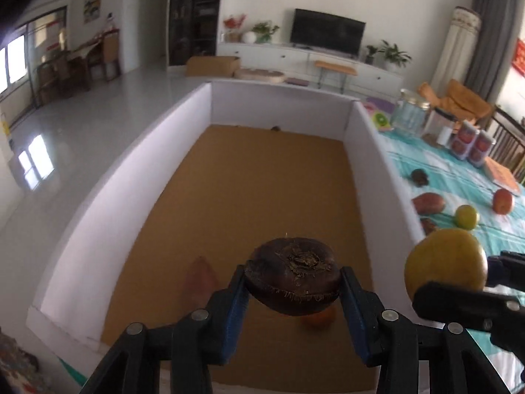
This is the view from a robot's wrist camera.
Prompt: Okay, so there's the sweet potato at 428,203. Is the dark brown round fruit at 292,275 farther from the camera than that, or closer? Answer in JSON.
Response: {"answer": "closer"}

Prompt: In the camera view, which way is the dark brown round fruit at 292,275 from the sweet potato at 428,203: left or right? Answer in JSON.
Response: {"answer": "left"}

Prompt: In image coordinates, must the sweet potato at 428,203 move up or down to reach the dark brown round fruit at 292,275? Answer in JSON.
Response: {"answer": "down"}

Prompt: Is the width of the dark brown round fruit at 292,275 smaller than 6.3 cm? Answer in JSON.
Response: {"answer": true}

